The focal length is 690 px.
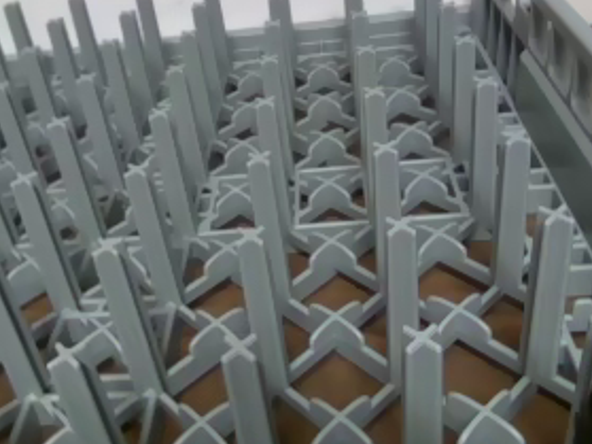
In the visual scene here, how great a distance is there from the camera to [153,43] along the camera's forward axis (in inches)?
21.05

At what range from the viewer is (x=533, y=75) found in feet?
1.332

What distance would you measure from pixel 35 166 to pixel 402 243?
0.293m

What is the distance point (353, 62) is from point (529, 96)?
0.417 feet

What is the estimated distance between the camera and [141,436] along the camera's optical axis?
28.5 centimetres

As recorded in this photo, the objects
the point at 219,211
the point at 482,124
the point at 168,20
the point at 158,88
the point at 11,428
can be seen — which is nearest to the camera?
the point at 11,428

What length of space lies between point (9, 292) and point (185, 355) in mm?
88

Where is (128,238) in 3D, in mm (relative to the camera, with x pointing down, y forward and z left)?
(9, 376, 92)

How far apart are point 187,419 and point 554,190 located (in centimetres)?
22.1

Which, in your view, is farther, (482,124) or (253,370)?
(482,124)

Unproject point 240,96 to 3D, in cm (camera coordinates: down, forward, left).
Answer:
(-9.6, 52.1, 4.3)

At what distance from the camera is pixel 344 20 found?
570 millimetres

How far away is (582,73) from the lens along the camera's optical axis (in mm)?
340

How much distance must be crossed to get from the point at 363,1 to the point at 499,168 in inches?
11.58

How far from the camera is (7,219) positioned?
399 millimetres

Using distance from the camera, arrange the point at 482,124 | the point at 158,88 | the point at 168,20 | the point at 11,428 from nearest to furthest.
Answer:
the point at 11,428 → the point at 482,124 → the point at 158,88 → the point at 168,20

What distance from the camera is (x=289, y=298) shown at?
334 mm

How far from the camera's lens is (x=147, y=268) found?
33.0cm

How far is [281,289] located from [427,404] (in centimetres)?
13.3

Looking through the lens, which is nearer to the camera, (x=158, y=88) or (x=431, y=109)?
(x=431, y=109)

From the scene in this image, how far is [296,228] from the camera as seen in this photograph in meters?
0.377

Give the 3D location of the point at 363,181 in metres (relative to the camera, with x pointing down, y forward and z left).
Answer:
(-0.024, 0.406, -0.039)
